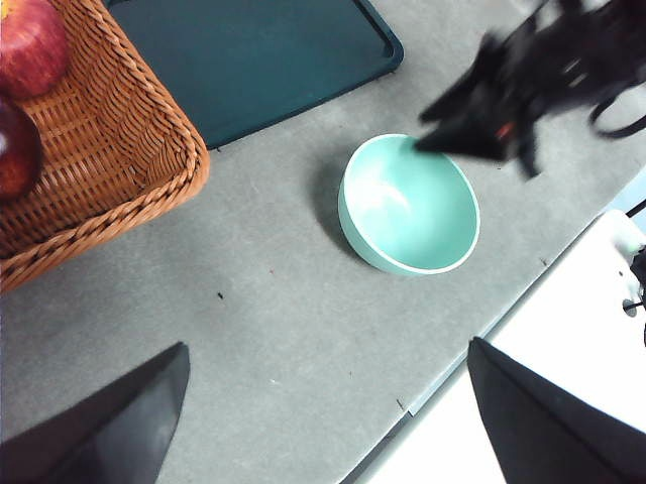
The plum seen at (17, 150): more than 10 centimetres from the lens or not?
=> yes
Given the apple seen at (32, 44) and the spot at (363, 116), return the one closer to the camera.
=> apple seen at (32, 44)
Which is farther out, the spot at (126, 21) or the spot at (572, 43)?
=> spot at (126, 21)
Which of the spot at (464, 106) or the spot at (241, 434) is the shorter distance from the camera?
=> spot at (241, 434)
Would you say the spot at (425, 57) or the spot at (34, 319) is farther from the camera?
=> spot at (425, 57)
